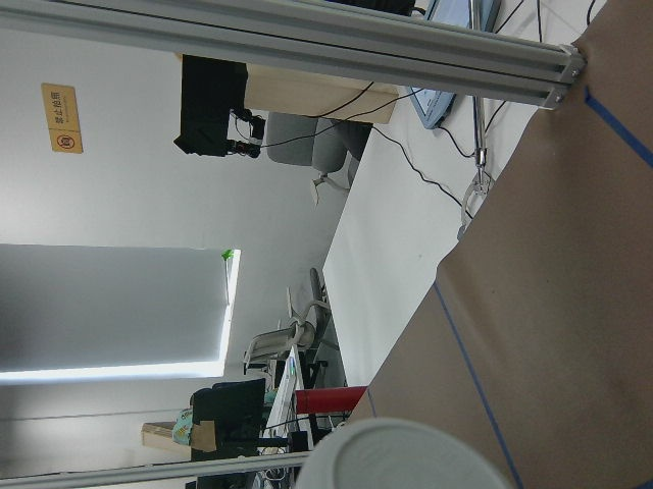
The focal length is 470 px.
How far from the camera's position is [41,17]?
0.39m

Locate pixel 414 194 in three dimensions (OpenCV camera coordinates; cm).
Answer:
(20.9, -11.8, 113.4)

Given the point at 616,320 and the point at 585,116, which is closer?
the point at 616,320

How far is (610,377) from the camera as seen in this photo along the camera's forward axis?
0.49 metres

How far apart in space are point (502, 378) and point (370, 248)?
768mm

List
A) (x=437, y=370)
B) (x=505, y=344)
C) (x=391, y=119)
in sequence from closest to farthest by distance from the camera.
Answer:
(x=505, y=344), (x=437, y=370), (x=391, y=119)

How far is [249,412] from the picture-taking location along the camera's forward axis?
2140 millimetres

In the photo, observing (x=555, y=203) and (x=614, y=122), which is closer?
(x=614, y=122)

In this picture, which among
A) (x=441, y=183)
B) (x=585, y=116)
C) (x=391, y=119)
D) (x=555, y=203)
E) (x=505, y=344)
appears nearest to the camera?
(x=585, y=116)

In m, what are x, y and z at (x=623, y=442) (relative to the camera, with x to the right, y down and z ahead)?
(0.297, 0.201, 0.471)

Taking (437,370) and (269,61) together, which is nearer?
(269,61)

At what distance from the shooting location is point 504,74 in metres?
0.51

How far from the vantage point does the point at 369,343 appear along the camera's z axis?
1.38m

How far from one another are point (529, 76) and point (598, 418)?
14.84 inches

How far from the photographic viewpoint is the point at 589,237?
517 mm

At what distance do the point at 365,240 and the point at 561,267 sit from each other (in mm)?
890

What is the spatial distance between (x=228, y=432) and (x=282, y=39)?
203.1 cm

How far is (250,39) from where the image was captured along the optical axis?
43.4 centimetres

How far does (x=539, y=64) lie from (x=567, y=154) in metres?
0.11

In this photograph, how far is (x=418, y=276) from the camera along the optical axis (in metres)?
1.11

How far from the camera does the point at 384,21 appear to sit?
0.45m

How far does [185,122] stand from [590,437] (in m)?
1.07

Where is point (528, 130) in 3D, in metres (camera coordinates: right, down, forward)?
(0.259, -0.145, 0.611)
